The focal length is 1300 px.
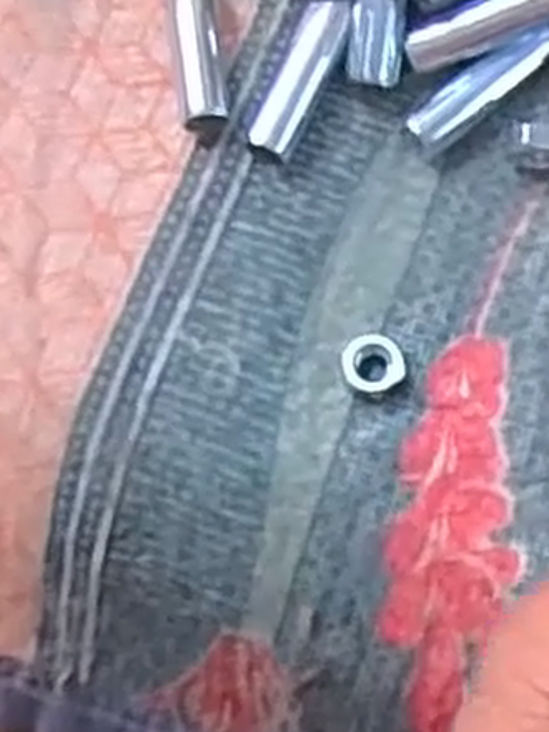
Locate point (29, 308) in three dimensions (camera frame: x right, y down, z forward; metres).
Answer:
(-0.054, -0.013, 0.294)

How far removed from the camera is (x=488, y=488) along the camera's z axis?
28.1cm

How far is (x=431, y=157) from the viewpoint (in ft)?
0.984

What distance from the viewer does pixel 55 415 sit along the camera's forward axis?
29.1 cm

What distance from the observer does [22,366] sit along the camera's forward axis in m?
0.292

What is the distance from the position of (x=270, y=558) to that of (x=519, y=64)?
0.126m

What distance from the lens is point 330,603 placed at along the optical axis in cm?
28.8

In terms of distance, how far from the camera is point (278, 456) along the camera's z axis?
28.6 cm

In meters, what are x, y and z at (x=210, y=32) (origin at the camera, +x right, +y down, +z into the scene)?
(-0.015, -0.078, 0.299)

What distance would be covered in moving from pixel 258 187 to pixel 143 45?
4.5cm

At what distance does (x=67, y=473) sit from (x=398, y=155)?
104 mm

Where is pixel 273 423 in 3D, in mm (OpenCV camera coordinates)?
(0, 12, 287)

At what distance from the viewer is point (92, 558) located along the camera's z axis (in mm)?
302

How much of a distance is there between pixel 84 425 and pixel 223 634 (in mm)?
58

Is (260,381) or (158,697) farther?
(158,697)

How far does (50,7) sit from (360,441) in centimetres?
12.6

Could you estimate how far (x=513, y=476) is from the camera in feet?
0.923

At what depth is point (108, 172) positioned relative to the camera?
0.983ft

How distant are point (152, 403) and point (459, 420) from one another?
0.068m
